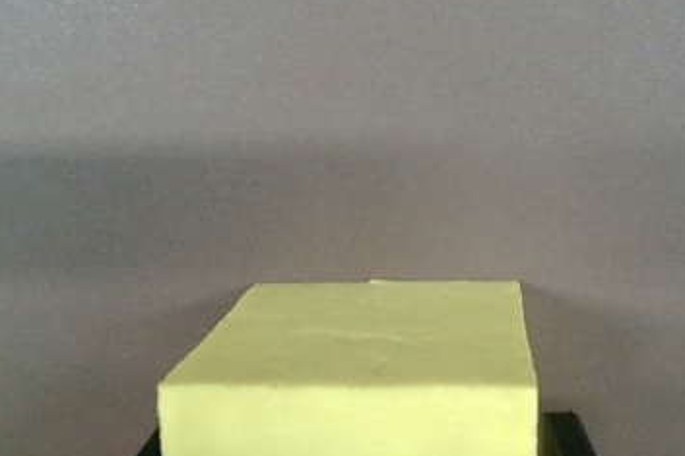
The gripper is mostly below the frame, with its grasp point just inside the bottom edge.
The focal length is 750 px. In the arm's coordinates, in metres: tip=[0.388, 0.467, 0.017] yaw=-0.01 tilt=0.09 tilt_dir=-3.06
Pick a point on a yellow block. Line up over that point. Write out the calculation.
Yellow block: pixel (358, 441)
Going straight down, the gripper lands at: (372, 435)
Offset right in the picture ≈ 0.005 m
Offset up in the picture ≈ 0.020 m
Picture right, in the arm's axes = (cos(yaw), sin(yaw)) = (cos(-0.01), sin(-0.01)) = (1.000, -0.010)
Picture up, in the arm's axes = (-sin(yaw), cos(yaw)) = (0.010, 1.000)
Move = offset right × picture right + offset up × picture up = 0.005 × (1.000, -0.010) + 0.020 × (0.010, 1.000) = (0.005, 0.020) m
New position = tip + move = (0.388, 0.467) + (0.005, 0.020) = (0.393, 0.487) m
Length of the move = √(0.005² + 0.020²) = 0.021 m
Lined up to begin with (within 0.02 m)? 0.021 ≥ 0.02, so no
